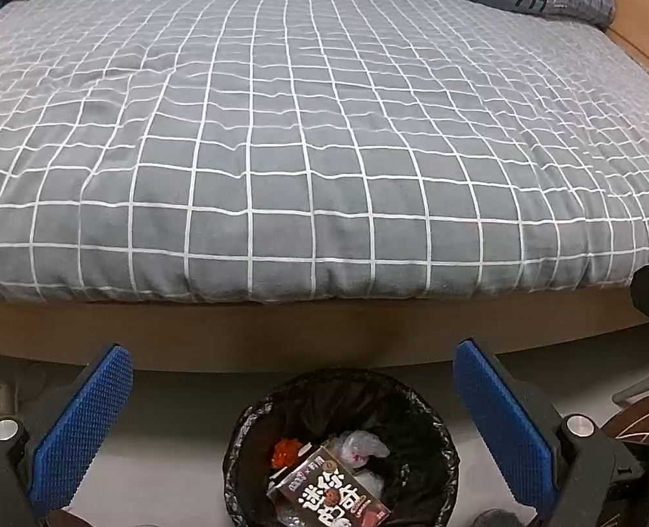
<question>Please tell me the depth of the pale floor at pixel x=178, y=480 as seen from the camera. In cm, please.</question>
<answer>59.6cm</answer>
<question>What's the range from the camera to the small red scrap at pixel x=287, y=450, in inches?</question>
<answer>22.4in</answer>
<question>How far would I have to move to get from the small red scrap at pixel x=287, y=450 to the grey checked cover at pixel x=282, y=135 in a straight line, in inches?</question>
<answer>18.2in</answer>
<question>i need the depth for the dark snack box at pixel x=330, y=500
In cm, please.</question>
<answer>49.5cm</answer>
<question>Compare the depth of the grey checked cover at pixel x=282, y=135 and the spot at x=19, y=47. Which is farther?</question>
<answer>The spot at x=19, y=47</answer>
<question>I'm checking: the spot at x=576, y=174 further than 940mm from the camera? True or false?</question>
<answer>False</answer>
